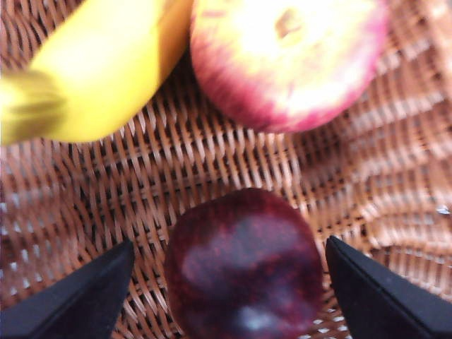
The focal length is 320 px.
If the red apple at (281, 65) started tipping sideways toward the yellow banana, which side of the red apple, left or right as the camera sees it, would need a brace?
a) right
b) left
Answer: b)
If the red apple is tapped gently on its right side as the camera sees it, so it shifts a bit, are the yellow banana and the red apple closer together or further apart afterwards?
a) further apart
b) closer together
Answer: b)
